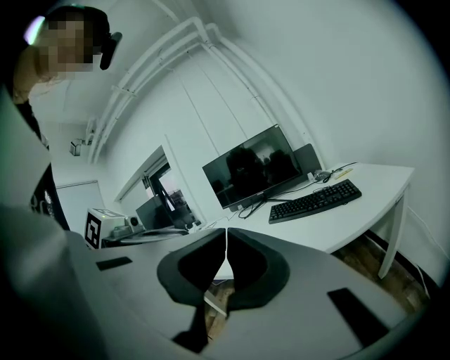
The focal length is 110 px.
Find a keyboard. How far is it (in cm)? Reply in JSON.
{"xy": [296, 207], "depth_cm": 45.5}
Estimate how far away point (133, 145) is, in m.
1.355
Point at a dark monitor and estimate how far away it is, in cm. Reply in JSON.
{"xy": [263, 162], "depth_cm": 67.8}
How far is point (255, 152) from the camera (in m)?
0.685
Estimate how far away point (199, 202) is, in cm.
113.0
